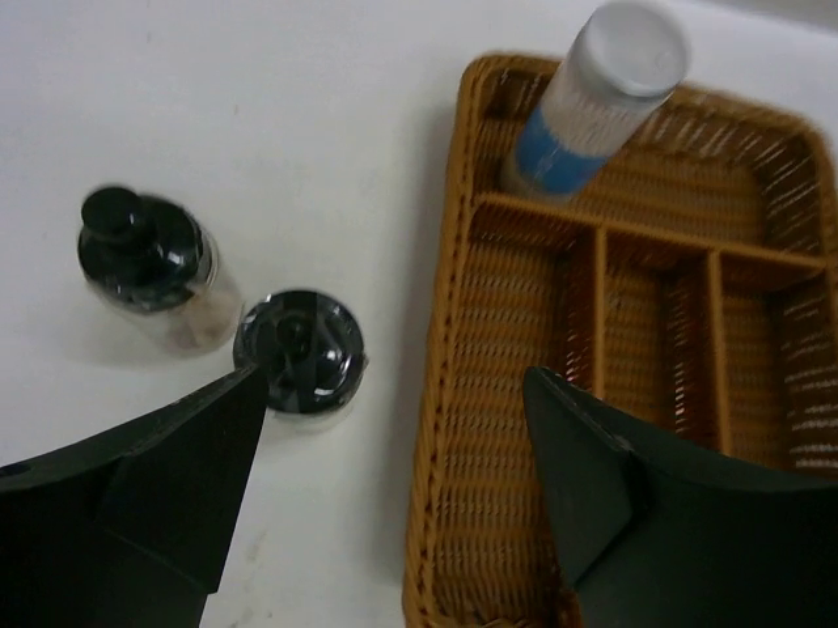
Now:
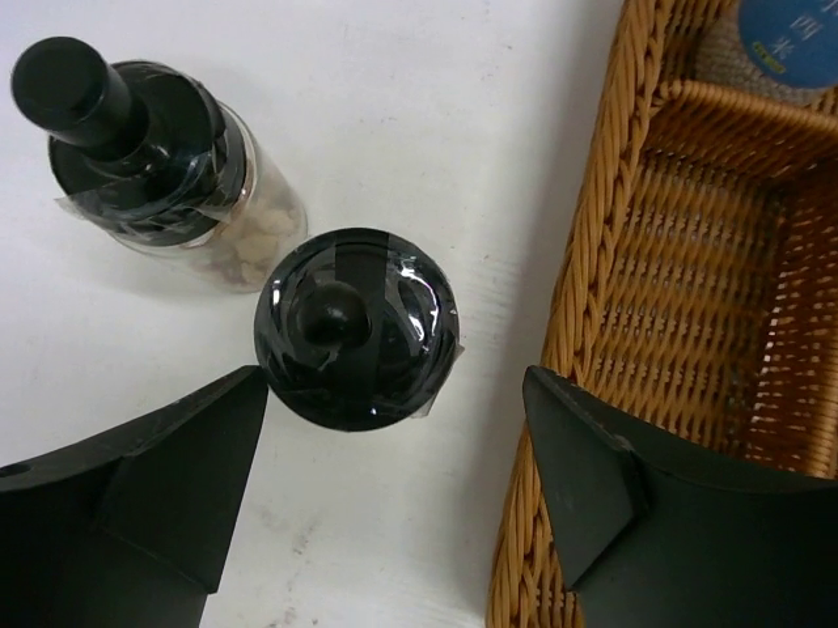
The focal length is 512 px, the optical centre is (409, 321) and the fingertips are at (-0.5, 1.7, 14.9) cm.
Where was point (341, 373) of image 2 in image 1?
[293, 377]
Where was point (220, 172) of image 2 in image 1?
[200, 261]
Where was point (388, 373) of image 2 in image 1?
[323, 375]
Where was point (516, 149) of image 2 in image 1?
[390, 238]
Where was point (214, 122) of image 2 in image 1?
[194, 230]
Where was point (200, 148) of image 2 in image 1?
[188, 246]
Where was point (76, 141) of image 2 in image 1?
[113, 241]
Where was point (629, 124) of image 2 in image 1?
[458, 220]
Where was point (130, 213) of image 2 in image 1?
[140, 288]
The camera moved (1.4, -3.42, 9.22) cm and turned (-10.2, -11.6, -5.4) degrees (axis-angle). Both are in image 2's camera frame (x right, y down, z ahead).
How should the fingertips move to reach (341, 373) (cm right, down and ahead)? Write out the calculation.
Same point in image 1: (293, 377)
Lens distortion: small
Corrected for the turn = (293, 377) rotated by (10.2, 11.6, 5.4) degrees = (398, 279)
Parallax in y = 279 - 373 = -94 px
Pixels from centre = 279 - 321 = -42 px
Depth = (focal length * move down - pixels from centre * move ahead) / parallax = (512 * (-3.42) - (-42) * 9.22) / (-94) = (-1751.04 - (-387.24)) / (-94) = -1363.8 / (-94) = 14.5 cm
Right of the camera = (x - centre x) * depth / focal length = (341 - 409) * 14.5 / 512 = -1.9 cm
Down from the camera = (y - centre y) * depth / focal length = (373 - 321) * 14.5 / 512 = 1.5 cm
Offset = (right, down, depth) - fingertips = (-1.9, 1.5, 14.5) - (-0.5, 1.7, 14.9) = (-1.4, -0.2, -0.4) cm
Between the fingers? yes
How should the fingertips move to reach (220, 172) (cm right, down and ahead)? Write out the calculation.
Same point in image 1: (200, 261)
Lens distortion: small
Corrected for the turn = (200, 261) rotated by (10.2, 11.6, 5.4) degrees = (318, 157)
Parallax in x = 318 - 220 = 98 px
Pixels from centre = 318 - 409 = -91 px
Depth = (focal length * move right - pixels from centre * move ahead) / parallax = (512 * 1.4 - (-91) * 9.22) / 98 = (716.8 - (-839.02)) / 98 = 1555.82 / 98 = 15.9 cm
Right of the camera = (x - centre x) * depth / focal length = (220 - 409) * 15.9 / 512 = -5.9 cm
Down from the camera = (y - centre y) * depth / focal length = (172 - 321) * 15.9 / 512 = -4.6 cm
Offset = (right, down, depth) - fingertips = (-5.9, -4.6, 15.9) - (-0.5, 1.7, 14.9) = (-5.4, -6.3, 1.0) cm
Between the fingers? no
